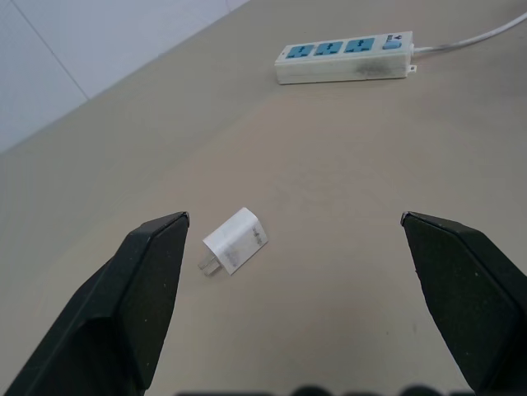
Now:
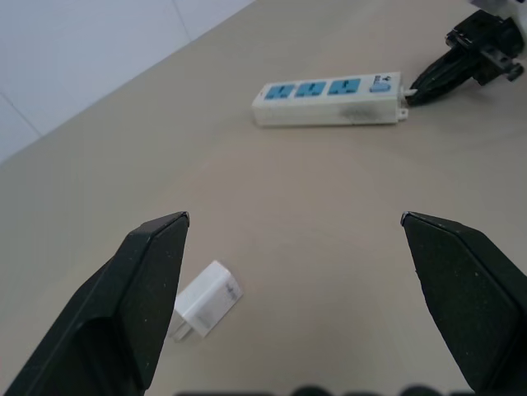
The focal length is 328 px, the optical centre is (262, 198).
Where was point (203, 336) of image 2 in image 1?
[230, 274]
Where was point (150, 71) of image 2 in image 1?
[187, 30]
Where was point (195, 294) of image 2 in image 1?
[225, 234]
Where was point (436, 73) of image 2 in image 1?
moved
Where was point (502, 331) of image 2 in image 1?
on the gripper
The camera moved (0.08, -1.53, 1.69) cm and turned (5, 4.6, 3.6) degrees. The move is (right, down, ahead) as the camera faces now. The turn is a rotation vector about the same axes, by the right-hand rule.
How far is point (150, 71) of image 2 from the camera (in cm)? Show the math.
Match in image 1: (187, 30)
Lens distortion: small
Corrected for the turn = (187, 30) rotated by (-5, -4.6, -3.6) degrees = (153, 67)
Disparity in y = 67 − 71 = -4 px, too small to triangulate
Depth ≈ 66.5 cm
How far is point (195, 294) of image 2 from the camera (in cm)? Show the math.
Match in image 1: (225, 234)
Lens distortion: small
Corrected for the turn = (225, 234) rotated by (-5, -4.6, -3.6) degrees = (201, 267)
Disparity in y = 267 − 294 = -27 px
Pixels from centre = 267 − 198 = 69 px
Depth = (focal length × move down − pixels from centre × move ahead) / disparity = (328 × (-1.53) − 69 × 1.69) / (-27) = (-501.84 − 116.61) / (-27) = -618.45 / (-27) = 22.9 cm
